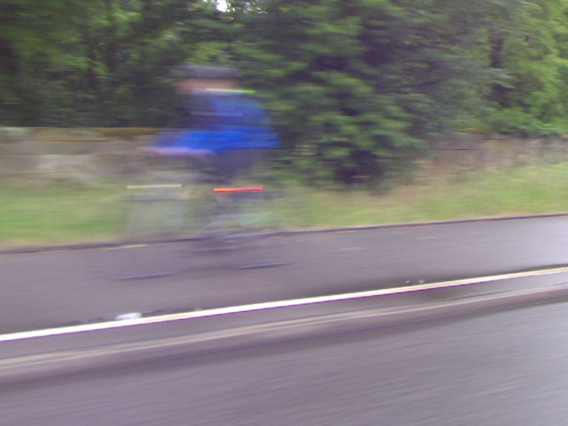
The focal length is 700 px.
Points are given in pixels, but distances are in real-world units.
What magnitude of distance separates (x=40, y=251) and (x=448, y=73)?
776 centimetres

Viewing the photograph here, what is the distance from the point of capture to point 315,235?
728 centimetres

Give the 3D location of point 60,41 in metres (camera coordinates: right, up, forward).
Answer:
(-4.40, 3.28, 14.16)

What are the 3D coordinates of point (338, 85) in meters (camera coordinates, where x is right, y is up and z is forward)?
(0.90, 2.00, 11.24)

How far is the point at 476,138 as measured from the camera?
15.9 metres

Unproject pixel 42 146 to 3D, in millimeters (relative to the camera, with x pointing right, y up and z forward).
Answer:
(-3953, 1079, 12019)

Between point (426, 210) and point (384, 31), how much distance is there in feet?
10.3

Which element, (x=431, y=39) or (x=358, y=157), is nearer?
(x=358, y=157)

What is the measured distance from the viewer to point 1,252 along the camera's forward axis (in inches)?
274

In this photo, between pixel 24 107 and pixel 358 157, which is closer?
pixel 358 157

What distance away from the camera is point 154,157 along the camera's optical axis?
504 inches

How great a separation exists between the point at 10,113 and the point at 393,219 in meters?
8.30

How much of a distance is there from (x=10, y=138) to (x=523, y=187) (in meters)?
8.23

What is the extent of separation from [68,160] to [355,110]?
4.91 m

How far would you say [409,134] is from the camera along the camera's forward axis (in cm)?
1189

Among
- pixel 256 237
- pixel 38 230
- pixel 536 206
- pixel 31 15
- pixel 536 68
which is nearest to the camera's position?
pixel 256 237

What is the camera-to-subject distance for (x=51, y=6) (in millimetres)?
13543

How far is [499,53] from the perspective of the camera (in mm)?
21433

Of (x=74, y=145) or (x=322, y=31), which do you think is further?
(x=74, y=145)

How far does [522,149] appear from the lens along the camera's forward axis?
1639 centimetres

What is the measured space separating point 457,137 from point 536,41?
10252 mm

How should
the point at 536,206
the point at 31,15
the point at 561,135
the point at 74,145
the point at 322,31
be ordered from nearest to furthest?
the point at 536,206, the point at 322,31, the point at 74,145, the point at 31,15, the point at 561,135

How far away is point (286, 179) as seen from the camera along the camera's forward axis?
6.76 meters
